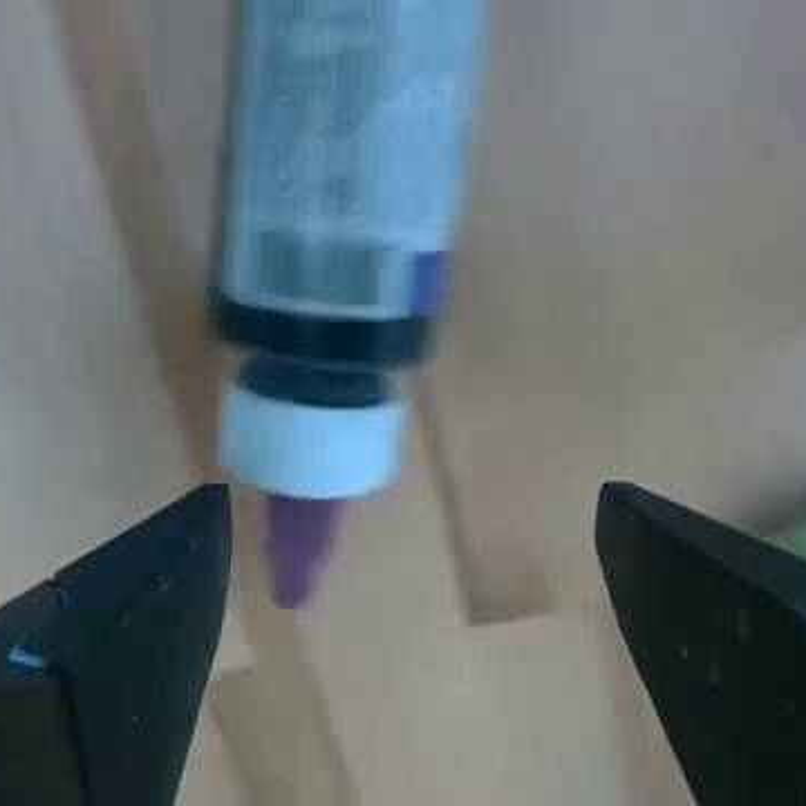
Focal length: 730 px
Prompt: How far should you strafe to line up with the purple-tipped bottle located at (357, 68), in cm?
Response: left 1.1

